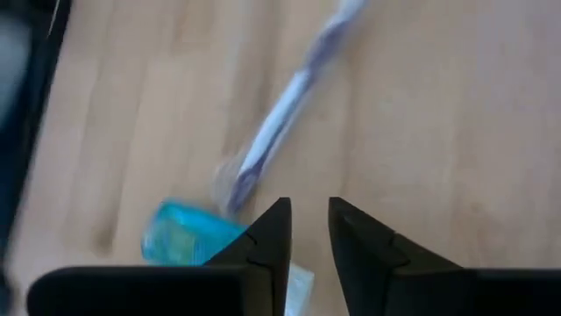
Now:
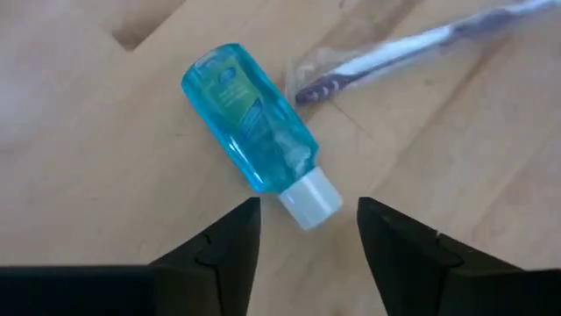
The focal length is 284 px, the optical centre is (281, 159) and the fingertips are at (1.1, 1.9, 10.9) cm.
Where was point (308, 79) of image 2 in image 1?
[230, 188]
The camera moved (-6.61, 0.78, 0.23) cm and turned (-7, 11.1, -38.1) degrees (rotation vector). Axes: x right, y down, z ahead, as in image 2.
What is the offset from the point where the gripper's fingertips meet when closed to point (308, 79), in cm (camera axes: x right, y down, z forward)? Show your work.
Same point in image 1: (230, 188)
Lens distortion: small
Corrected for the turn = (230, 188) rotated by (7, -11.1, 38.1) degrees = (178, 98)
Parallax in x = 178 - 308 = -130 px
Pixels from centre = 178 - 281 = -103 px
Depth = (focal length · move right - pixels from centre · move ahead) / parallax = (284 · (-6.61) - (-103) · 0.23) / (-130) = (-1877.24 - (-23.69)) / (-130) = -1853.55 / (-130) = 14.3 cm
Right of the camera = (x - centre x) · depth / focal length = (308 - 281) · 14.3 / 284 = 1.4 cm
Down from the camera = (y - centre y) · depth / focal length = (79 - 159) · 14.3 / 284 = -4.0 cm
From the fingertips = (right, down, depth) - fingertips = (1.4, -4.0, 14.3) - (1.1, 1.9, 10.9) = (0.3, -5.9, 3.4) cm
Between the fingers? no
